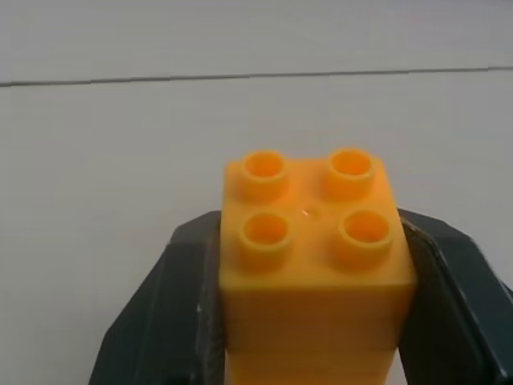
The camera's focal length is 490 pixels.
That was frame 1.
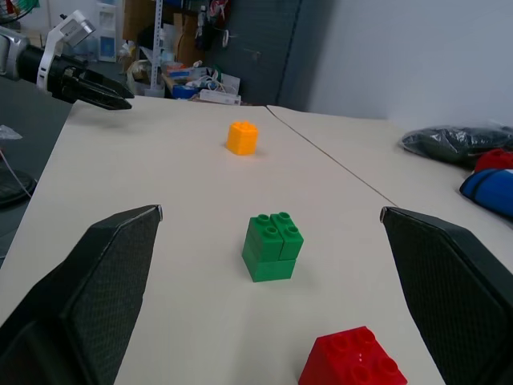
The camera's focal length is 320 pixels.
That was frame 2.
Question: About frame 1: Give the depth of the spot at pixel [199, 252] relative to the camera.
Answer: ~2.9 in

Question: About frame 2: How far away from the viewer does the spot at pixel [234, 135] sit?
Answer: ~17.5 in

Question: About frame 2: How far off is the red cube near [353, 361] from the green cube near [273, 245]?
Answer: ~3.6 in

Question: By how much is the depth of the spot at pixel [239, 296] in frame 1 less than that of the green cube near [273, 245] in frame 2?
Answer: 5.6 in

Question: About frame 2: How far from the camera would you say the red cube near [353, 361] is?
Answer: ~5.6 in

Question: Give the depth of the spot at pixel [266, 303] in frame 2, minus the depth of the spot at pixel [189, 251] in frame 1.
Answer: 5.6 in

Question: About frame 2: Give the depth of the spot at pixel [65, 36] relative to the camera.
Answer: ~16.3 in

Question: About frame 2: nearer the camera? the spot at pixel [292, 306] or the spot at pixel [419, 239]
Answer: The spot at pixel [419, 239]

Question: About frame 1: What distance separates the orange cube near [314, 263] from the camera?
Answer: ~3.0 in

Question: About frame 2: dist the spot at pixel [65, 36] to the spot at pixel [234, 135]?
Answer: ~10.1 in

